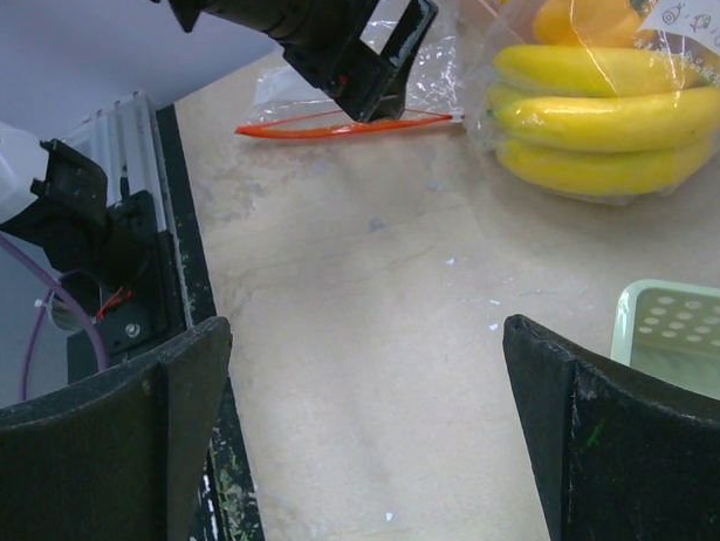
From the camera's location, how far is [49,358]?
1.570 feet

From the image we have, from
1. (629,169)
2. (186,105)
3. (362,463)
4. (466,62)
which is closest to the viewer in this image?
(629,169)

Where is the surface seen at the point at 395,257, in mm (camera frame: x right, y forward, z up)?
(33, 426, 12)

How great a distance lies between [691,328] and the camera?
0.292m

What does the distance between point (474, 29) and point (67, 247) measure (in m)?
0.477

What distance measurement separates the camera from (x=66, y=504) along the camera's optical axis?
7.0cm

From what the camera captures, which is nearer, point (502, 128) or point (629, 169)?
point (629, 169)

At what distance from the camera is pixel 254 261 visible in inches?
18.56

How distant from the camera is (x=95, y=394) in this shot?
0.275 ft

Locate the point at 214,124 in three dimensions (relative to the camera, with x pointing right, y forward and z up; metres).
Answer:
(-0.185, 0.591, 0.186)

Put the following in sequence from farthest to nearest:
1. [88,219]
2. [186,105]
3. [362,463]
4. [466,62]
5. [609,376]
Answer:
[186,105] → [466,62] → [88,219] → [362,463] → [609,376]

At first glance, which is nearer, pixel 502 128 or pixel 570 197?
pixel 502 128

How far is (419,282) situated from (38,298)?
0.436 m

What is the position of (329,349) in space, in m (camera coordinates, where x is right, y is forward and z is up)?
(-0.026, 0.402, -0.069)

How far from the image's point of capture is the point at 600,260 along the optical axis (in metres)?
0.369

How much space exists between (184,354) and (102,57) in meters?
0.645

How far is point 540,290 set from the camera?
37.2cm

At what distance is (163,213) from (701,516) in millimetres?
560

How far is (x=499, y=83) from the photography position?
384 mm

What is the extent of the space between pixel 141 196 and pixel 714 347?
1.894 ft

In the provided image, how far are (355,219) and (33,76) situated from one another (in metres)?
0.479

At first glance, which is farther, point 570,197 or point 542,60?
point 570,197

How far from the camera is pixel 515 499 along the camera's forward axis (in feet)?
1.018
